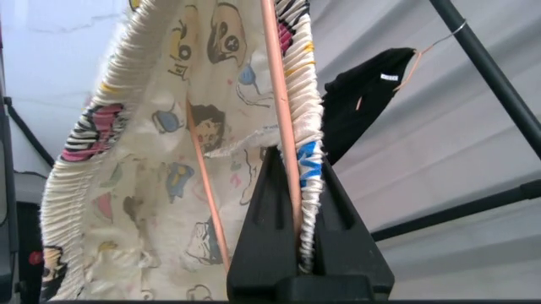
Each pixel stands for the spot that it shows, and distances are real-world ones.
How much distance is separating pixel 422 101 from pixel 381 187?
418 mm

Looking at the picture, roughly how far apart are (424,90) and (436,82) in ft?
0.177

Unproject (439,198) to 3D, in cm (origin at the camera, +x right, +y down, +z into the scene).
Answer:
(68.1, 18.6, 106.0)

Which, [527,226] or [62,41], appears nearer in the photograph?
[527,226]

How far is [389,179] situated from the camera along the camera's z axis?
1.242m

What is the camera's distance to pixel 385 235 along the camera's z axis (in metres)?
0.605

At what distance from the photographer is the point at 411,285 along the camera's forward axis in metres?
1.094

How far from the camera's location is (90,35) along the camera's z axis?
129.7 cm

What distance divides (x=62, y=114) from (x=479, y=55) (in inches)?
52.03

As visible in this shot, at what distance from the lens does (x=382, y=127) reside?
1.275 meters

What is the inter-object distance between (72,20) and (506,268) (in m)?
2.012

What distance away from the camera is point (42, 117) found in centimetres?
100.5

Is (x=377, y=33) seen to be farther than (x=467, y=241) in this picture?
Yes

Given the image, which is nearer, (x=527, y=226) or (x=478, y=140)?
(x=527, y=226)

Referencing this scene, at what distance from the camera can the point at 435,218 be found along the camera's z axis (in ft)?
1.770

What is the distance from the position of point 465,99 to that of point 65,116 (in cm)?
155.8

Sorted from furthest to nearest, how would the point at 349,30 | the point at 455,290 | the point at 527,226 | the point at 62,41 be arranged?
the point at 349,30, the point at 62,41, the point at 455,290, the point at 527,226

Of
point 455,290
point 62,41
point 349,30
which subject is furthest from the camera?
point 349,30

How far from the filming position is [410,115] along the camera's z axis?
1.190m

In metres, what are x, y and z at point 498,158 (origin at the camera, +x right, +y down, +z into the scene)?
(0.819, 0.024, 0.948)

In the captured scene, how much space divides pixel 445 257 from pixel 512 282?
18.9 cm

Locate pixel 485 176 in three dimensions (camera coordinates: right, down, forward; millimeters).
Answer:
(786, 91, 964)

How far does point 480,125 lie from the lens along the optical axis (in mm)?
999
